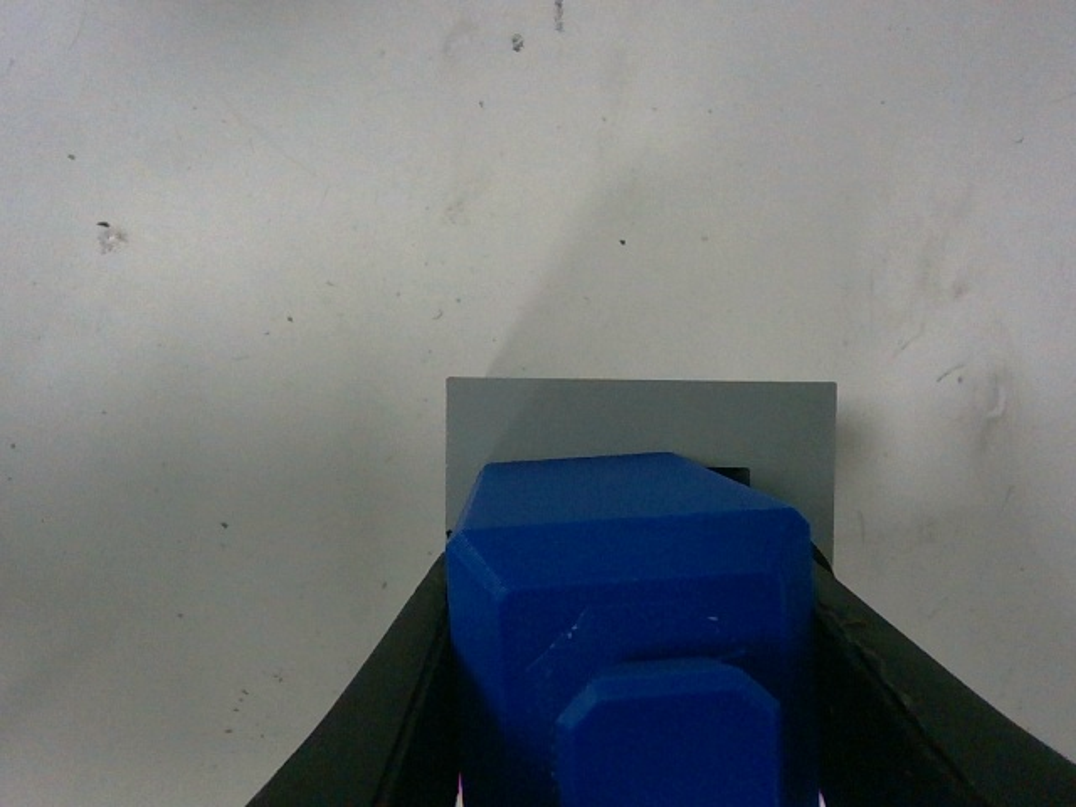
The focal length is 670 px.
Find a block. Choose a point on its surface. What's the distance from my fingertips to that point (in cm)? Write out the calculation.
Where the fingertips would meet: at (591, 562), depth ≈ 10.0 cm
Block: at (592, 564), depth ≈ 7.3 cm
Ahead = object depth − fingertip depth = 7.3 − 10.0 = -2.7 cm
Right of the fingertips ≈ -0.2 cm
Down from the fingertips ≈ -0.6 cm
Total distance = √(ahead² + right² + down²) = √((-2.7)² + (-0.2)² + (-0.6)²) = 2.8 cm
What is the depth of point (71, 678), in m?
0.229
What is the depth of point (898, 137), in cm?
23.1
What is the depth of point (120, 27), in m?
0.228
